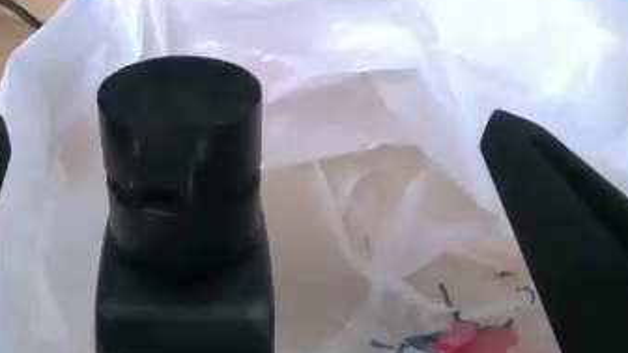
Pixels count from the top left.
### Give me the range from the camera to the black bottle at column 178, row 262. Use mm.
108 millimetres

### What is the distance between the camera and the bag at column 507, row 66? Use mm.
225 millimetres

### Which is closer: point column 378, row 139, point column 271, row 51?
point column 271, row 51

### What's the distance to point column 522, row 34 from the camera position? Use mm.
218 millimetres

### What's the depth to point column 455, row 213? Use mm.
278 millimetres

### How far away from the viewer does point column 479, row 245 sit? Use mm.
275 millimetres

